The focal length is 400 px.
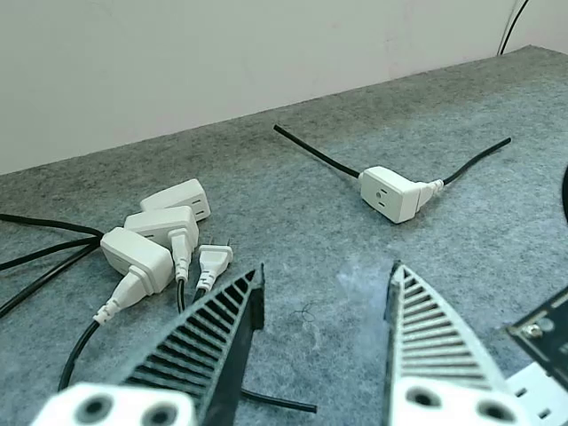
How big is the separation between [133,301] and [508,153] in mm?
354

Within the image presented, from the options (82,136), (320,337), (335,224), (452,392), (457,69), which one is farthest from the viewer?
(457,69)

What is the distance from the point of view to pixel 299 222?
12.41 inches

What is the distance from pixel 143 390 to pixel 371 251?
0.228 metres

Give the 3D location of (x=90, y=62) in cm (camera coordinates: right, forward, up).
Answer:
(-18.2, 38.0, 14.3)

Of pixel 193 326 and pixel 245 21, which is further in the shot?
pixel 245 21

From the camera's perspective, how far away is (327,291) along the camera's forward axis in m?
0.258

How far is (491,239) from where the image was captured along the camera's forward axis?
291mm

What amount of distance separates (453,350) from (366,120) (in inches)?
15.47

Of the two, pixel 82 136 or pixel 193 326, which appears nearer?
pixel 193 326

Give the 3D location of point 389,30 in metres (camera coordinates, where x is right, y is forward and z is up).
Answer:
(0.132, 0.508, 0.231)

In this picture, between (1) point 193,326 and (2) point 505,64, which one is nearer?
(1) point 193,326

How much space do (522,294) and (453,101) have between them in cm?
30.5

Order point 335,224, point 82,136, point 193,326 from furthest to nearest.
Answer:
point 82,136 > point 335,224 > point 193,326

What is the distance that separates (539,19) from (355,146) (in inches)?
17.80

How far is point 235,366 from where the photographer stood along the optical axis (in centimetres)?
10.2

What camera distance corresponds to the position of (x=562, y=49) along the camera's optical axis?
0.686 meters

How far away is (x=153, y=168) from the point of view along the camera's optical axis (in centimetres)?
39.0

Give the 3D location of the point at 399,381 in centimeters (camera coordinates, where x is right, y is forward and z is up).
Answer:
(2.3, 8.2, -3.4)

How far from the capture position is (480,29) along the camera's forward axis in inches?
22.69

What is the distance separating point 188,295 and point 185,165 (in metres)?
0.171

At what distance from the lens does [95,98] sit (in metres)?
0.397

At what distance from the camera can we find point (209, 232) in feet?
1.013
